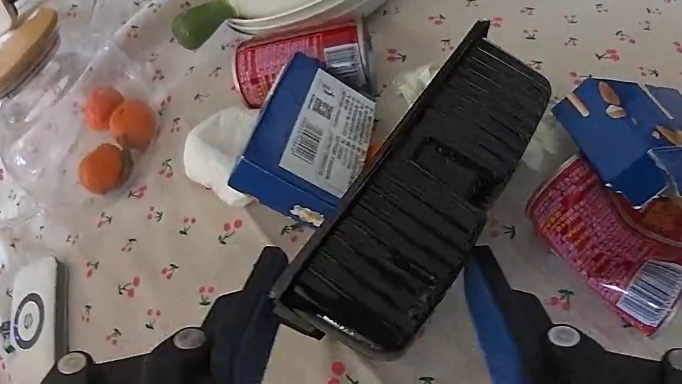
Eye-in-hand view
Compared with the spot now at the image centre, does the crumpled white tissue slip out of the picture earlier or later when the camera turns left? -> later
Someone directly in front of the camera, looking back at it, wants to face the crumpled white tissue. Should they turn left or right? -> right
Should the camera pan right to bring the torn blue box located at [644, 136] to the centre of the shot? -> yes
Would rotating the camera to the right push the torn blue box located at [644, 136] further from the centre of view? -> no
